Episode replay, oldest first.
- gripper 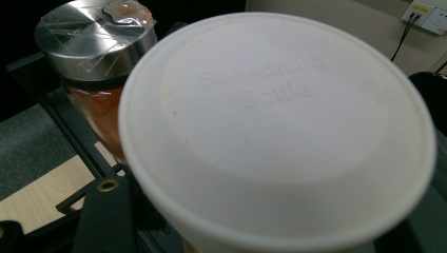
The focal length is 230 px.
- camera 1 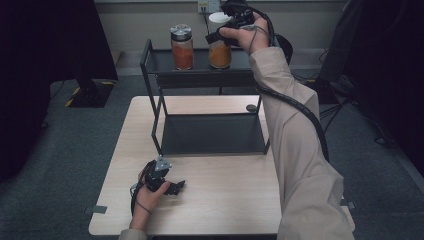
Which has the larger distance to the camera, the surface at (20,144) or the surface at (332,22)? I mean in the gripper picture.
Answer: surface at (332,22)
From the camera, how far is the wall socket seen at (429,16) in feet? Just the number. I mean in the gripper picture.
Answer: 4.0
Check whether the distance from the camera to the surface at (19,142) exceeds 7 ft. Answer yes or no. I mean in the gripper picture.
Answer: no
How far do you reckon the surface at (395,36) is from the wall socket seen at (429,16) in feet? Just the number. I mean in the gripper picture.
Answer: 0.5
